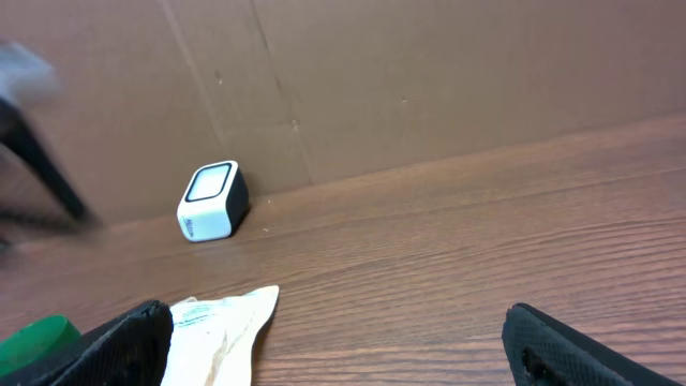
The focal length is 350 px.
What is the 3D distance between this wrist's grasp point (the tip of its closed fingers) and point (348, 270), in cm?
31.3

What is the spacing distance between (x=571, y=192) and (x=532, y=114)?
18.6cm

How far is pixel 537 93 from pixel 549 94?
0.02m

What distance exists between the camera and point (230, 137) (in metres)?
0.64

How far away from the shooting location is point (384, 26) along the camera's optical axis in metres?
0.53

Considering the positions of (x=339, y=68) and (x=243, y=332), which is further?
(x=339, y=68)

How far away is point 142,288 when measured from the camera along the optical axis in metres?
0.49

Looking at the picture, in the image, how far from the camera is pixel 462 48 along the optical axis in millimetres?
526

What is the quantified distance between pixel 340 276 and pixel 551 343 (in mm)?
334

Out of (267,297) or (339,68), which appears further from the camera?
(339,68)

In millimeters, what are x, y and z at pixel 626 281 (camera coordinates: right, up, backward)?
(243, -76, -292)

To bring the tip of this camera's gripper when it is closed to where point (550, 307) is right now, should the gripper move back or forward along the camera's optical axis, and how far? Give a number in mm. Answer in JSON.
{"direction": "forward", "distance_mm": 195}

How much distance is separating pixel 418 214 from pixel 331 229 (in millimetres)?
122

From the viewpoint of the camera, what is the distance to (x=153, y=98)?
0.62 metres

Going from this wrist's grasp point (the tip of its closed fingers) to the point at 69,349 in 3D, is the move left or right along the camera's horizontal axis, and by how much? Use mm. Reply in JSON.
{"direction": "left", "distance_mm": 51}

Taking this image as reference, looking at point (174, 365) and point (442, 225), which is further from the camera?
point (442, 225)

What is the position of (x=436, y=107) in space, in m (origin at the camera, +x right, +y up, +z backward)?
(0.159, 0.138, -0.570)

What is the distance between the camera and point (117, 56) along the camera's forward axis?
597mm

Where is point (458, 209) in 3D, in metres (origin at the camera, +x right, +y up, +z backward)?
(0.154, -0.023, -0.454)

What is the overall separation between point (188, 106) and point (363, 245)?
0.42 metres

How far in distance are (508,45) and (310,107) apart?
12.67 inches

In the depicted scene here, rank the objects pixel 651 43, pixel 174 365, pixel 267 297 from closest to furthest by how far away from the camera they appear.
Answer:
pixel 174 365 → pixel 267 297 → pixel 651 43

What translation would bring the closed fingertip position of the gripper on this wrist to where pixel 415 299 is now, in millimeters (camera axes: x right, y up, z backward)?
(73, -70, -243)

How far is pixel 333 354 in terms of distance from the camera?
305mm

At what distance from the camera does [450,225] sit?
1.402 ft

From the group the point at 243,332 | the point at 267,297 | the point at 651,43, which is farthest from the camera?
the point at 651,43

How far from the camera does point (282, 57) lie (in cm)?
56.2
